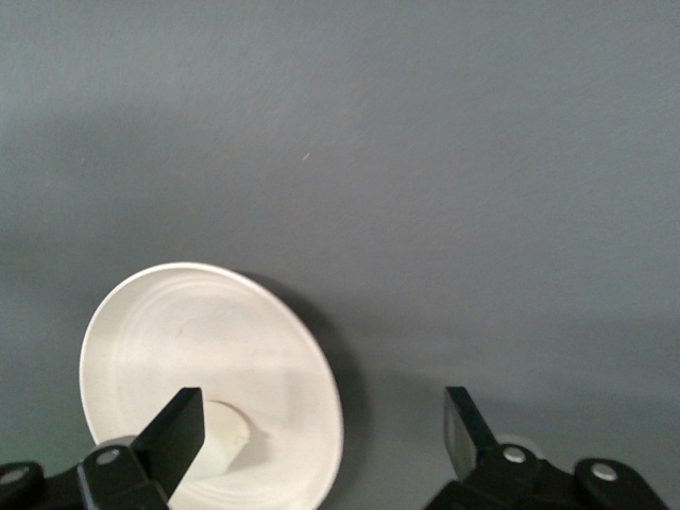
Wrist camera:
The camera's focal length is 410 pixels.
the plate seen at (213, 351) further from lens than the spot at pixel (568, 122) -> Yes.
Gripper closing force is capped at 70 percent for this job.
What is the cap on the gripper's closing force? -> 70 percent
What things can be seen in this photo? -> A round white dish with a small pale object in it, on a plain grey surface, plus two black gripper fingers.
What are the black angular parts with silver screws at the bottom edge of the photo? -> The gripper's fingers
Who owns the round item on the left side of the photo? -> The photo doesn't show who owns it, so I can't tell.
